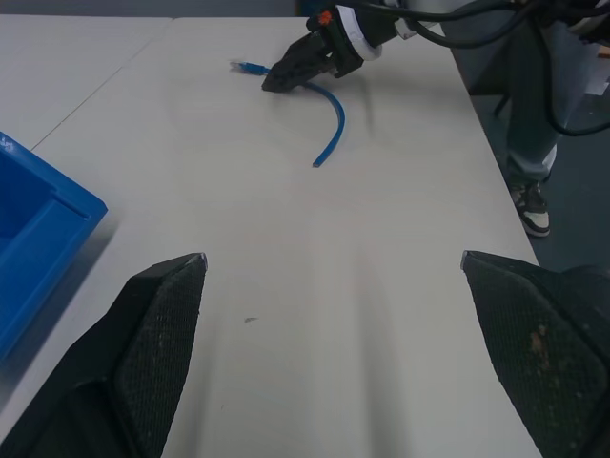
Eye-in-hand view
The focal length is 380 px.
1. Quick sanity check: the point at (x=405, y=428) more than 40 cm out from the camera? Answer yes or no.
No.
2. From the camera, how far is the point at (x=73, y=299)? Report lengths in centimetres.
22.9
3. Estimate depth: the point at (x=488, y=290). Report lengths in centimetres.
8.9
